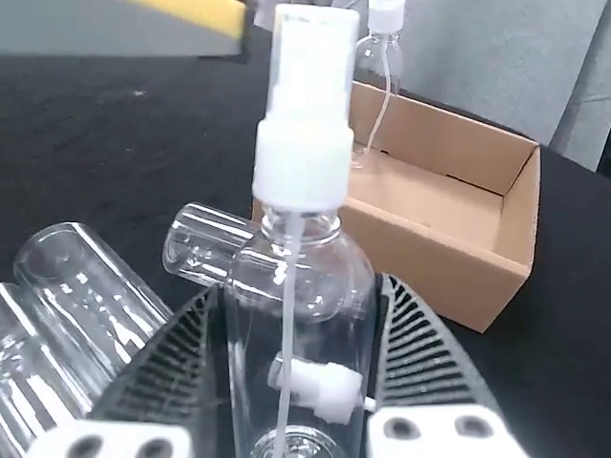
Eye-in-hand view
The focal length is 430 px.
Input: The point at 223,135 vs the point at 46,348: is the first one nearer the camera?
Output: nope
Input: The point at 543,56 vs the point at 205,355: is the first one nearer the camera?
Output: nope
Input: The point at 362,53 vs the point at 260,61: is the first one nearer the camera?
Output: yep
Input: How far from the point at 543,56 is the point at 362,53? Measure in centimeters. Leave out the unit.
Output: 44.1
